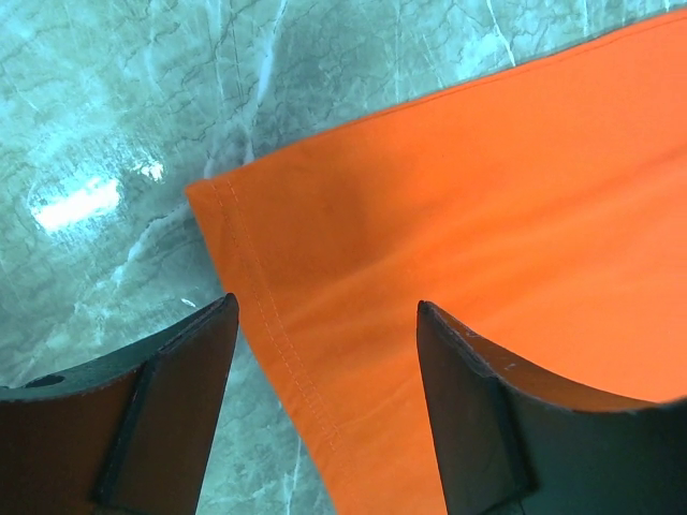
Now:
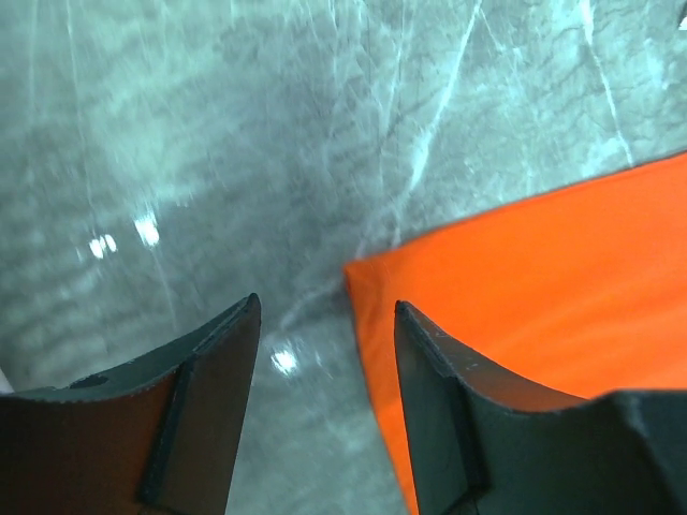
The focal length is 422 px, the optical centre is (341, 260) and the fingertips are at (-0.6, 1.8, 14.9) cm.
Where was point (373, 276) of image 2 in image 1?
[228, 196]
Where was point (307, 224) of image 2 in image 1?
[141, 144]
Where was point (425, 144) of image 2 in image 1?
[269, 46]
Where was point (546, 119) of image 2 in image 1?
[411, 14]
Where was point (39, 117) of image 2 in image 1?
out of view
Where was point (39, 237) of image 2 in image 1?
out of view
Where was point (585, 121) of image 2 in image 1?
[457, 15]
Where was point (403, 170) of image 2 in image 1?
[245, 77]
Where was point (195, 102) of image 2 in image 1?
out of view
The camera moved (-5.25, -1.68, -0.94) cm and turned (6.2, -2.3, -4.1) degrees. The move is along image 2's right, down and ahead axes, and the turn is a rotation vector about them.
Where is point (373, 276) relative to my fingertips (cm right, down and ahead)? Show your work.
Same point in image 1: (228, 196)
Lens distortion: small
Without the rotation = (228, 196) rotated by (-6.2, 2.3, 4.1) degrees = (250, 235)
Shift in x = 250 - 373 = -123 px
Pixels from centre = 250 - 341 = -91 px
Depth = (focal length * move right - pixels from centre * move ahead) / shift = (422 * (-5.25) - (-91) * (-0.94)) / (-123) = (-2215.5 - 85.54) / (-123) = -2301.04 / (-123) = 18.7 cm
Right of the camera = (x - centre x) * depth / focal length = (373 - 341) * 18.7 / 422 = 1.4 cm
Down from the camera = (y - centre y) * depth / focal length = (276 - 260) * 18.7 / 422 = 0.7 cm
From the fingertips = (right, down, depth) - fingertips = (1.4, 0.7, 18.7) - (-0.6, 1.8, 14.9) = (2.0, -1.1, 3.8) cm
If I closed now, would that point be between the fingertips? no
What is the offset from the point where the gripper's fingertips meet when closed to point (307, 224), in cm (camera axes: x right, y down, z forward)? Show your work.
Same point in image 1: (141, 144)
Lens distortion: small
Without the rotation = (141, 144) rotated by (-6.2, 2.3, 4.1) degrees = (173, 181)
Shift in x = 173 - 307 = -134 px
Pixels from centre = 173 - 341 = -168 px
Depth = (focal length * move right - pixels from centre * move ahead) / shift = (422 * (-5.25) - (-168) * (-0.94)) / (-134) = (-2215.5 - 157.92) / (-134) = -2373.42 / (-134) = 17.7 cm
Right of the camera = (x - centre x) * depth / focal length = (307 - 341) * 17.7 / 422 = -1.4 cm
Down from the camera = (y - centre y) * depth / focal length = (224 - 260) * 17.7 / 422 = -1.5 cm
From the fingertips = (right, down, depth) - fingertips = (-1.4, -1.5, 17.7) - (-0.6, 1.8, 14.9) = (-0.8, -3.3, 2.8) cm
If I closed now, would that point be between the fingertips? no
